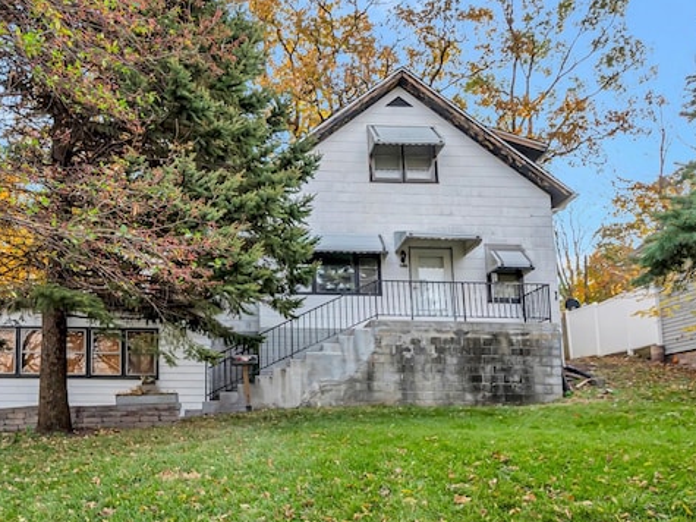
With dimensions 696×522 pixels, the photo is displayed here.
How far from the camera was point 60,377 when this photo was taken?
12.2m

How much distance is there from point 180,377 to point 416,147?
780 centimetres

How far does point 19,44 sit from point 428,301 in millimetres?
11740

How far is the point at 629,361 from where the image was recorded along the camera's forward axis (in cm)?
2107

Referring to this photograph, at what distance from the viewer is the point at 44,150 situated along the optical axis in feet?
30.7

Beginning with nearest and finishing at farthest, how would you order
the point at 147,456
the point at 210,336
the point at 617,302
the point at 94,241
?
the point at 94,241, the point at 147,456, the point at 210,336, the point at 617,302

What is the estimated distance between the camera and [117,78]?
9.27m

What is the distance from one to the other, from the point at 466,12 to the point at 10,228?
73.1 ft

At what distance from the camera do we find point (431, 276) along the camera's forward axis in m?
17.6

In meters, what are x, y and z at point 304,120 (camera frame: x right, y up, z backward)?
(-1.58, 5.01, -25.88)

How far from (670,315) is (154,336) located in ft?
43.1

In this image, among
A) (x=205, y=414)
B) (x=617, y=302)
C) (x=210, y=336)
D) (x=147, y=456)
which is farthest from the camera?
(x=617, y=302)

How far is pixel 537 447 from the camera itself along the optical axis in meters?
8.84

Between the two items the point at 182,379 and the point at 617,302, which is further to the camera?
the point at 617,302

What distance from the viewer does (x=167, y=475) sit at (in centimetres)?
815

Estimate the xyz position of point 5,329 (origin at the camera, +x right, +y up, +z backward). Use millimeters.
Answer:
(-7560, -1505, -15685)

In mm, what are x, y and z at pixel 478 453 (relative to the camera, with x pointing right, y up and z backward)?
(1519, -2253, -8664)

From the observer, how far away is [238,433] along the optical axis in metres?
11.3

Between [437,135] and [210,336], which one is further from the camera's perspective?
[437,135]

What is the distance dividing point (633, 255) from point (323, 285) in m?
6.80

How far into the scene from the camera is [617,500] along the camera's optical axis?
263 inches

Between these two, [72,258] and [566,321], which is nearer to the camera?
[72,258]

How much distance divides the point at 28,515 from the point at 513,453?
207 inches
